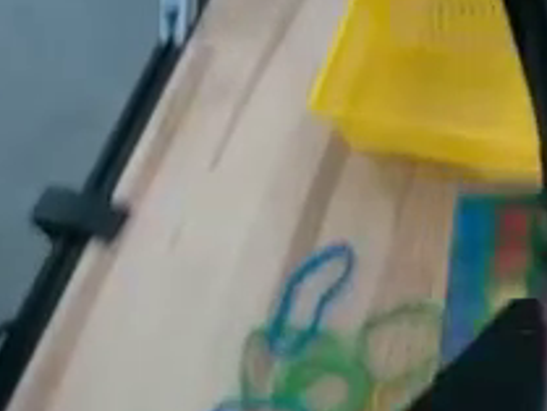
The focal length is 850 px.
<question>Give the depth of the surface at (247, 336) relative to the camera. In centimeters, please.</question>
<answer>The surface at (247, 336) sits about 51.7 cm away.</answer>
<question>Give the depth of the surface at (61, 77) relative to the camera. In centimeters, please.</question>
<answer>The surface at (61, 77) sits about 182.3 cm away.</answer>
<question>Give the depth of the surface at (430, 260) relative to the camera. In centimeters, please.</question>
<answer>The surface at (430, 260) sits about 51.0 cm away.</answer>
